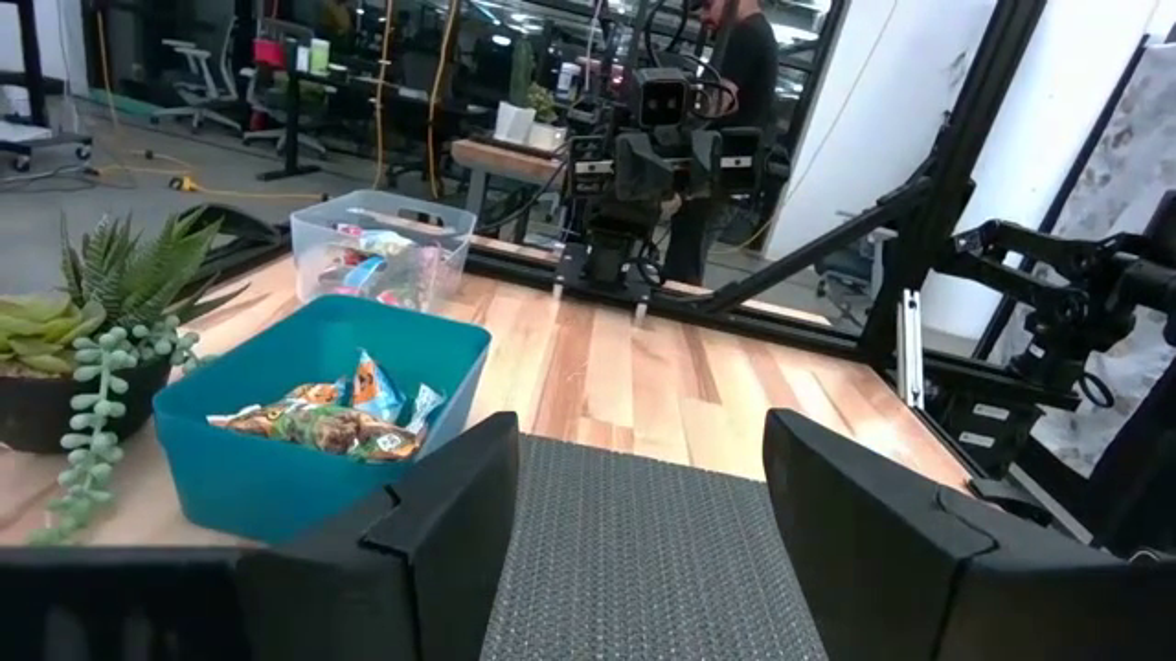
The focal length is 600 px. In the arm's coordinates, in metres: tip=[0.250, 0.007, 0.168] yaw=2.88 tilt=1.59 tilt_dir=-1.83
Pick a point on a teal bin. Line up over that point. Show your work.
Teal bin: pixel (263, 487)
Spot straight below the gripper: below the image
Error right in the image ~ -0.138 m
Error up in the image ~ 0.142 m
Image right, in the arm's axes = (cos(yaw), sin(yaw)) = (cos(2.88), sin(2.88)) = (-0.966, 0.259)
Image up, in the arm's axes = (-sin(yaw), cos(yaw)) = (-0.259, -0.966)
Move = error right * image right + error up * image up = -0.138 * (-0.966, 0.259) + 0.142 * (-0.259, -0.966) = (0.097, -0.173) m
Target = tip + move = (0.250, 0.007) + (0.097, -0.173) = (0.347, -0.166) m
Distance to move = sqrt(0.097**2 + (-0.173)**2) = 0.198 m
Already lined up (within 0.02 m)? 0.198 >= 0.02, so no
